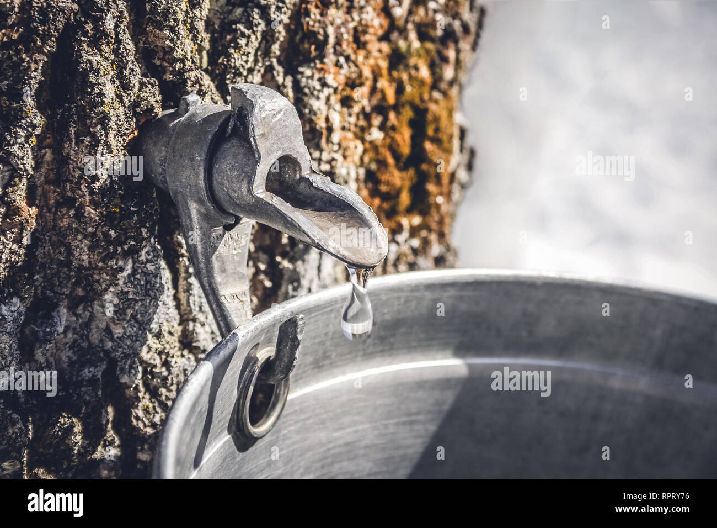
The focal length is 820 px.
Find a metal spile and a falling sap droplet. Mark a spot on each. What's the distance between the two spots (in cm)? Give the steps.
Metal spile: pixel (250, 190), depth ≈ 15.5 cm
Falling sap droplet: pixel (358, 307), depth ≈ 16.9 cm
Gap across the image ≈ 3.1 cm
Depth gap = 16.9 − 15.5 = 1.4 cm
Straight-line distance = √(gap across the image² + depth gap²) = √(3.1² + 1.4²) = 3.4 cm
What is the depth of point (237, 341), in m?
0.16
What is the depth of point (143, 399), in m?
0.19
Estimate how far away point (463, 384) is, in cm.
21.0
